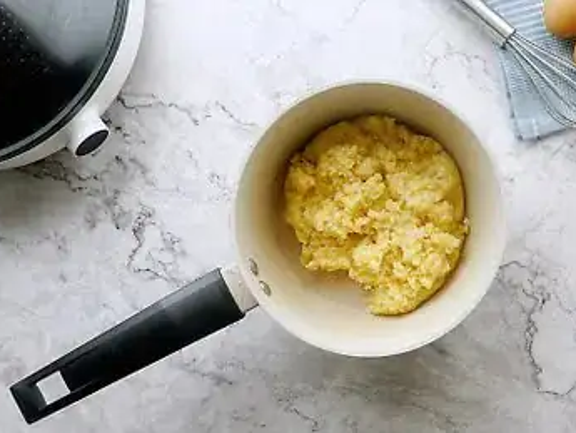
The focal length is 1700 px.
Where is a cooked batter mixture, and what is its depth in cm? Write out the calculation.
Position in the image: (378, 209)
Endpoints: (321, 132), (436, 290)
Apparent size = √((436 − 321)² + (290 − 132)²) = 195 px
Physical size ≈ 14.8 cm
Distance from the camera = focal length × physical size ÷ apparent size = 1700 × 14.8 ÷ 195 = 129.0 cm
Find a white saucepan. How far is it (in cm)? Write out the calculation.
Position in the image: (282, 263)
Endpoints: (19, 407), (490, 159)
Apparent size = √((490 − 19)² + (407 − 159)²) = 532 px
Physical size ≈ 39.7 cm
Distance from the camera = focal length × physical size ÷ apparent size = 1700 × 39.7 ÷ 532 = 126.9 cm
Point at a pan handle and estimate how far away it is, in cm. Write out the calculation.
Position in the image: (139, 341)
Endpoints: (19, 407), (244, 286)
Apparent size = √((244 − 19)² + (407 − 286)²) = 255 px
Physical size ≈ 18.6 cm
Distance from the camera = focal length × physical size ÷ apparent size = 1700 × 18.6 ÷ 255 = 124.0 cm
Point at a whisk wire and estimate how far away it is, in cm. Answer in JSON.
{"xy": [560, 84], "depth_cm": 137.0}
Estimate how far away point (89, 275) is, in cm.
137.2
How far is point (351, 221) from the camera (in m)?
1.285
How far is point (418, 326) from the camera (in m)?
1.271
